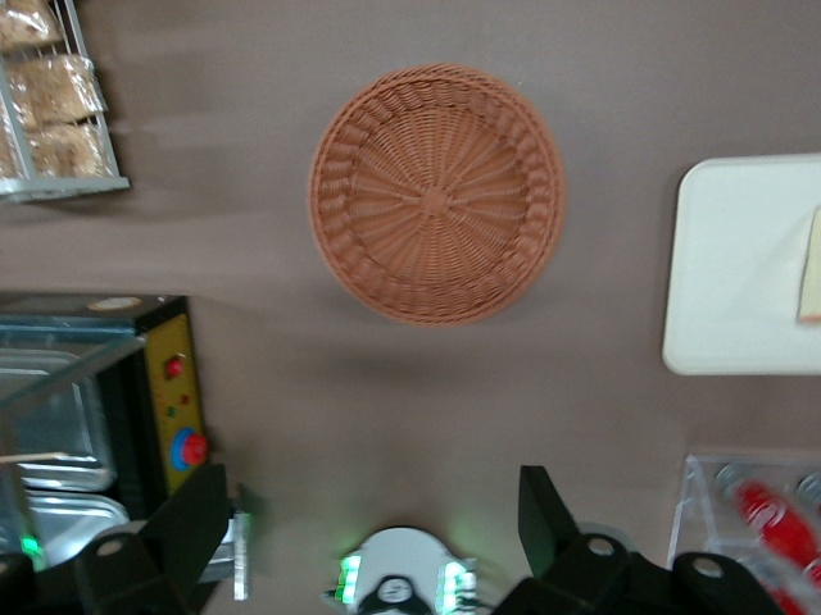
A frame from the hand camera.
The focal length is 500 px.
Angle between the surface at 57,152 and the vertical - 65 deg
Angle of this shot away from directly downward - 17 deg
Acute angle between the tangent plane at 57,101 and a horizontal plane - 11 deg
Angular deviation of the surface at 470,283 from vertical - 57 deg
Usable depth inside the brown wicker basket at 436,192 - 46 mm
